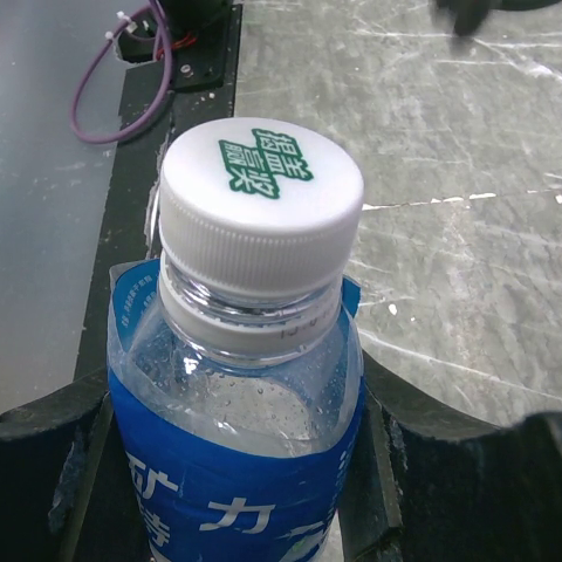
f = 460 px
- the white cap at (262, 196) breadth (cm): 2.7
- dist the blue label at (216, 502) to the white cap at (262, 196) (cm): 5.4
- distance from camera to the white cap at (262, 196) (cm): 5.9
